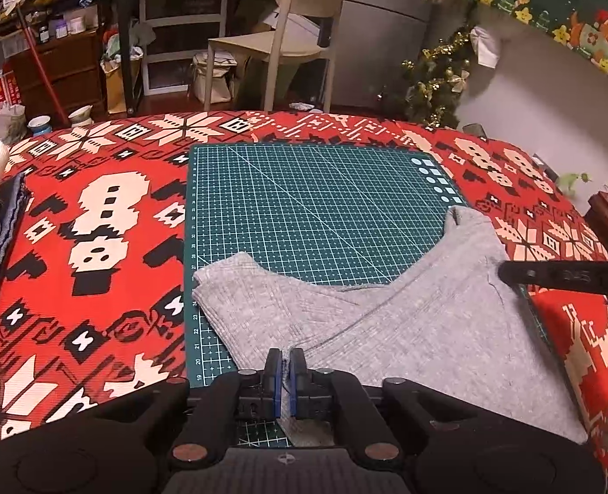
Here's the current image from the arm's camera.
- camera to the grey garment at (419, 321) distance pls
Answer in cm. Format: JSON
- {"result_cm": 19.5}
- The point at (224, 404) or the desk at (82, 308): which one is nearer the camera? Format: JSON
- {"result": "point at (224, 404)"}
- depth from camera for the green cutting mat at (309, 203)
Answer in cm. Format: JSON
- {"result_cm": 28.5}
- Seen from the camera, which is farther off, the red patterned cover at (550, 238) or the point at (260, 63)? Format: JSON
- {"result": "point at (260, 63)"}
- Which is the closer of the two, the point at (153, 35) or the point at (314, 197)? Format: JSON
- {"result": "point at (314, 197)"}
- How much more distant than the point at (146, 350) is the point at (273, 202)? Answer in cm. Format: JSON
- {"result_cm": 10.6}
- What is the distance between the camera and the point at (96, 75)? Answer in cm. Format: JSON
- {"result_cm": 116.7}
